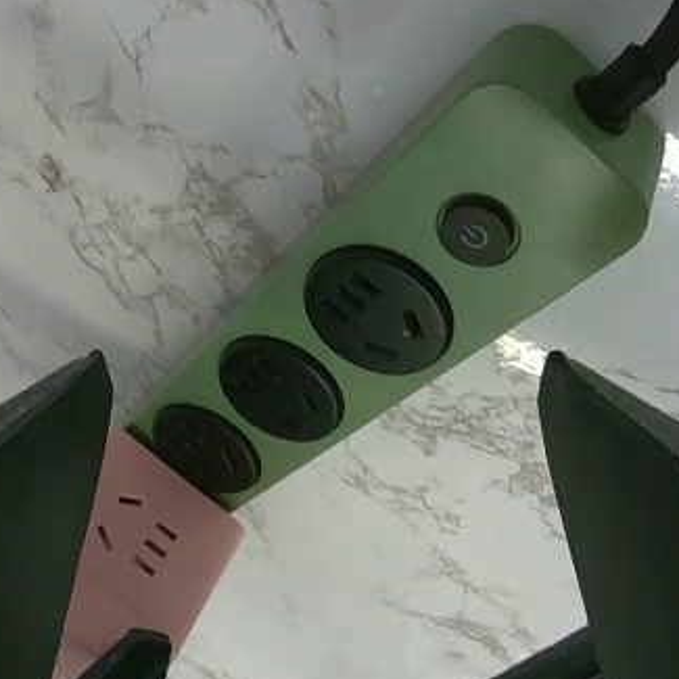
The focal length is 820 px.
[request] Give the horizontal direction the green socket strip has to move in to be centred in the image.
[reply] Left
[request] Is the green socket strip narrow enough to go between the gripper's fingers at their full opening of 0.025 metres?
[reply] No
